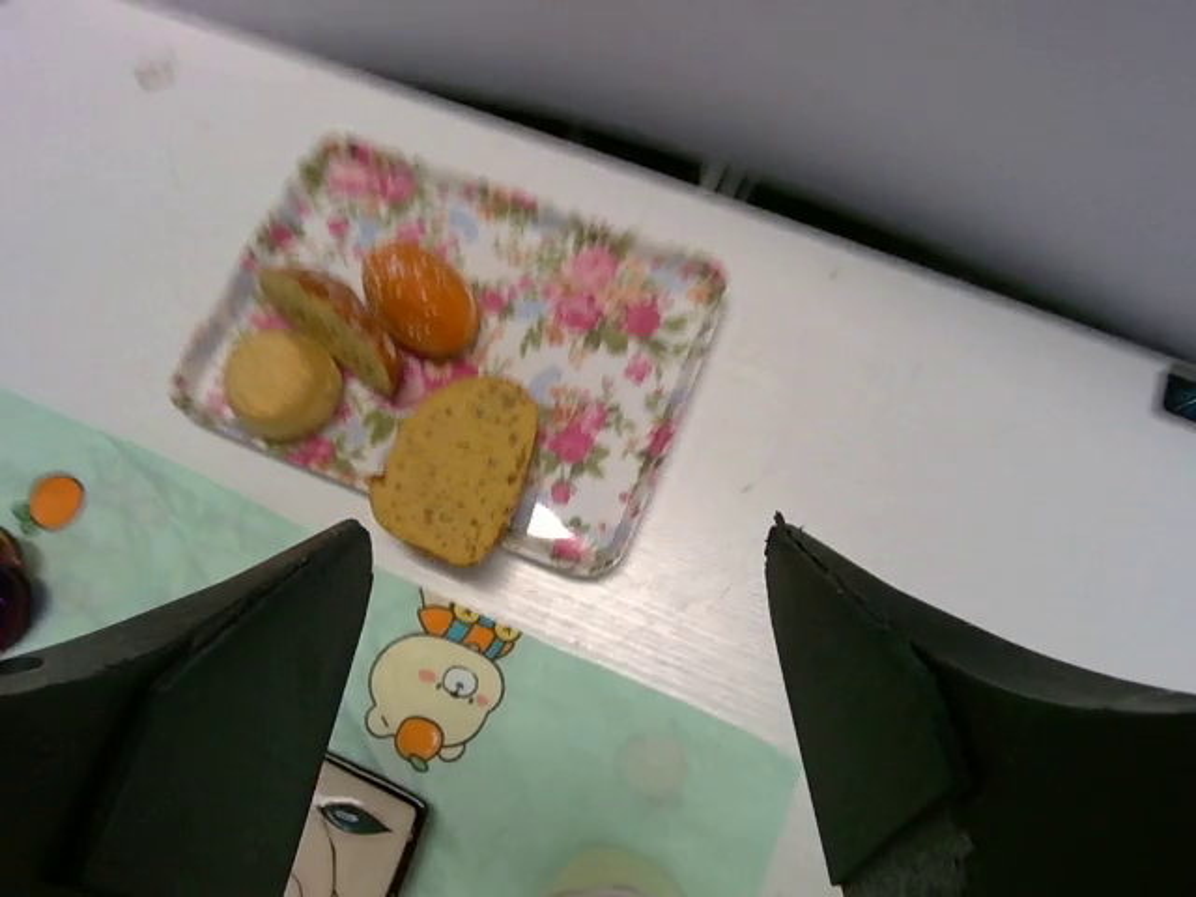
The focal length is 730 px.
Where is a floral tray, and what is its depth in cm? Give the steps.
Position in the image: (658, 402)
Edge pixels: (239, 258), (677, 431)
Size in pixels = √((677 - 239)² + (431 - 258)²) = 471 px
Actual size ≈ 30.9 cm
Distance = focal length × actual size / size in pixels = 730 × 30.9 / 471 = 47.9 cm
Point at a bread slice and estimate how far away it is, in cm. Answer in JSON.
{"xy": [455, 468], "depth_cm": 39.8}
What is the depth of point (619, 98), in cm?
47.5
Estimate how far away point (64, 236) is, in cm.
49.0
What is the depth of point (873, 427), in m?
0.438
